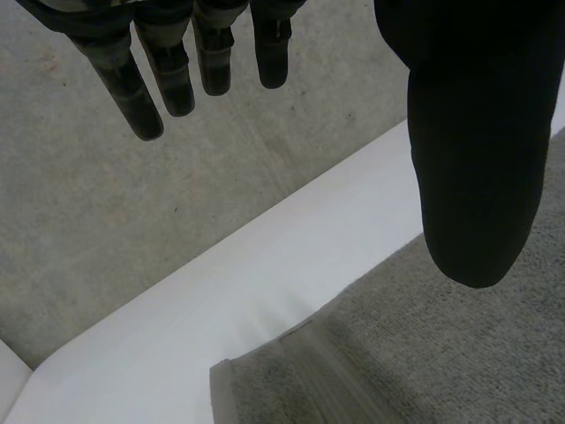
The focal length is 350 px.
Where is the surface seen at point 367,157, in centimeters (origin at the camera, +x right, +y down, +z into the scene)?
(17.0, -11.6, 70.1)

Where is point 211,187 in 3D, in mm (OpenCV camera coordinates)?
(-141, -54, 682)

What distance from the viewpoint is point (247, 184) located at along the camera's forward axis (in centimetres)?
70.7

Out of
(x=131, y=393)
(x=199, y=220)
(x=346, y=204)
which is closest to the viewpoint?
(x=131, y=393)

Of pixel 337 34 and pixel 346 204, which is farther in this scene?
pixel 337 34

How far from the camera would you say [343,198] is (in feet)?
1.865

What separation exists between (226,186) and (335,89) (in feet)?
1.040

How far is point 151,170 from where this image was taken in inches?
25.13

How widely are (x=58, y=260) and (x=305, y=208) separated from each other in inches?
17.51

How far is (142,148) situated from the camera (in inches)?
24.72

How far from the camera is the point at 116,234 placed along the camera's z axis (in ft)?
2.077

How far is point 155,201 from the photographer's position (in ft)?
2.128

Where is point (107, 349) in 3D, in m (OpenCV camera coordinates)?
(-0.266, 0.203, 0.519)

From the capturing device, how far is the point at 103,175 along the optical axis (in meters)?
0.611

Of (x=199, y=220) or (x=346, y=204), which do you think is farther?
(x=199, y=220)

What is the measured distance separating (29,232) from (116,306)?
0.641ft

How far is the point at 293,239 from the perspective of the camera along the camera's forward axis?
20.65 inches

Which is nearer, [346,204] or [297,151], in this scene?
[346,204]

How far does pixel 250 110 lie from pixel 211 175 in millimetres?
150

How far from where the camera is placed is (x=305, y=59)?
71.3 cm

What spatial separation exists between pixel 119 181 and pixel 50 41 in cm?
24.4

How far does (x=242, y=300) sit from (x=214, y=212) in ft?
0.952

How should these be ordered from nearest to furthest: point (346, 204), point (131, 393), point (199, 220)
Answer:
1. point (131, 393)
2. point (346, 204)
3. point (199, 220)
